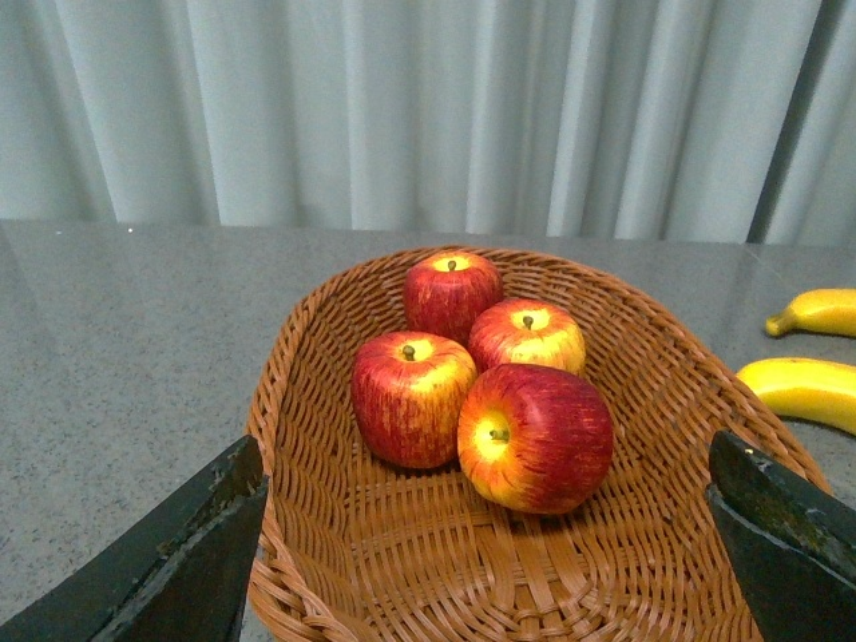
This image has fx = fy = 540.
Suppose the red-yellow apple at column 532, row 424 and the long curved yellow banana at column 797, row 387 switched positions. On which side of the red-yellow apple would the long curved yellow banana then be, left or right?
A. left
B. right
A
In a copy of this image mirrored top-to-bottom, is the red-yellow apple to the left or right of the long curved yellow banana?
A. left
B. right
A
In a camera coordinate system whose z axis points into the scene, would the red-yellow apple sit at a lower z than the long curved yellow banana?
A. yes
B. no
A
